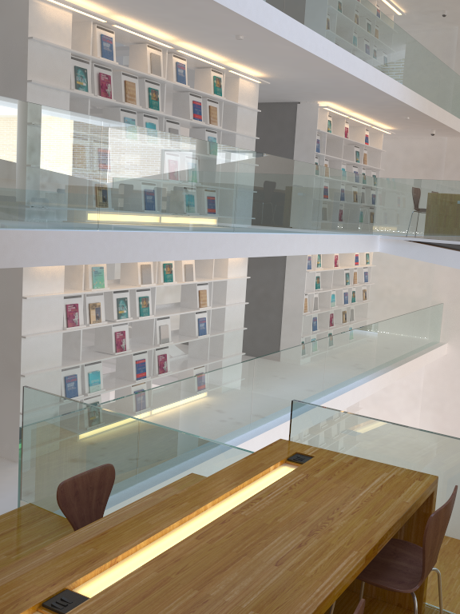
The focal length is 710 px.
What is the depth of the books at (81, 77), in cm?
612.1
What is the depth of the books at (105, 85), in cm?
638.5
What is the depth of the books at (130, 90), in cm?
668.6
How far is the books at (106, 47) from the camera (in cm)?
634.1
